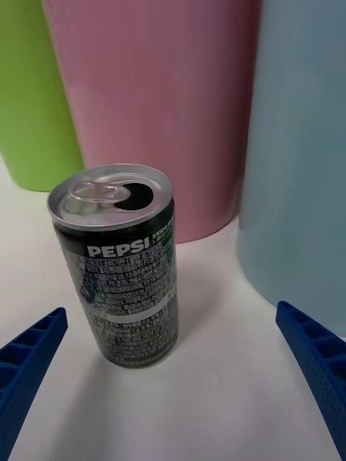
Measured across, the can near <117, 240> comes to 47 millimetres.
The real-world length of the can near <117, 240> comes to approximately 111 millimetres.
